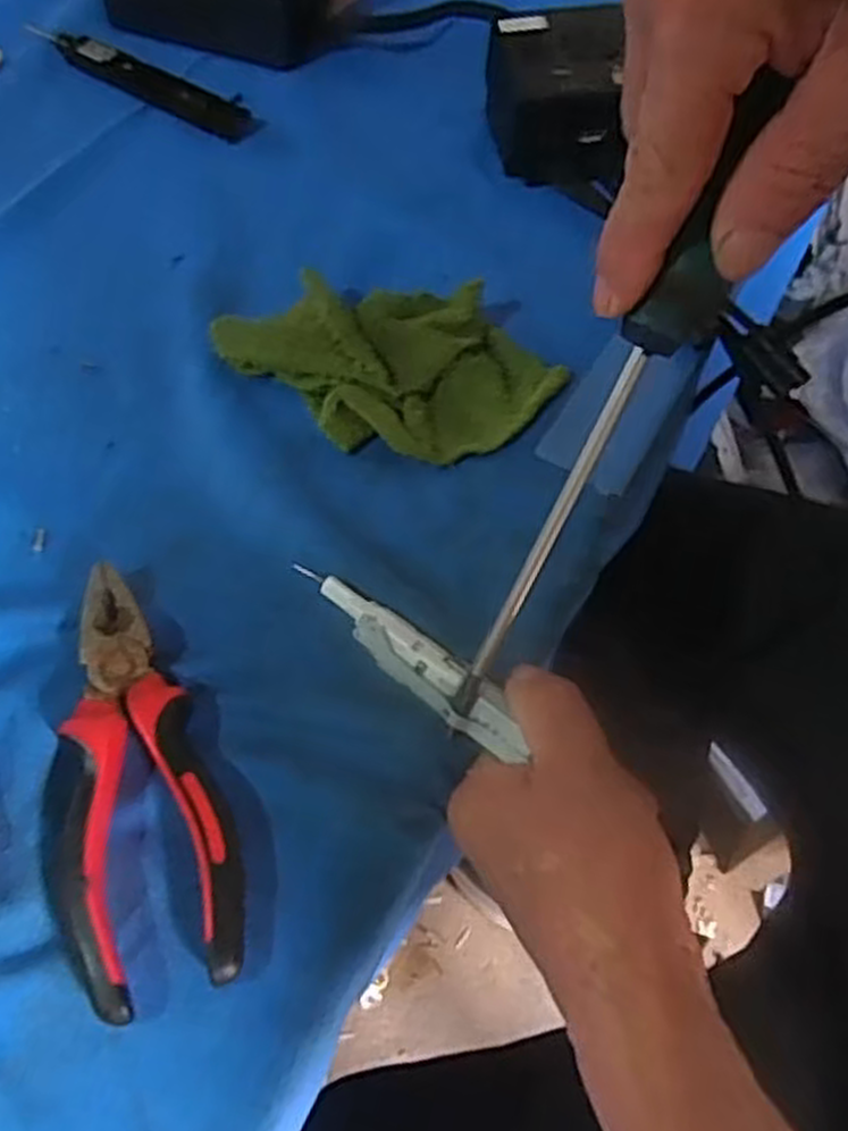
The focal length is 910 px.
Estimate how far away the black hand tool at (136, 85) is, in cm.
52.2
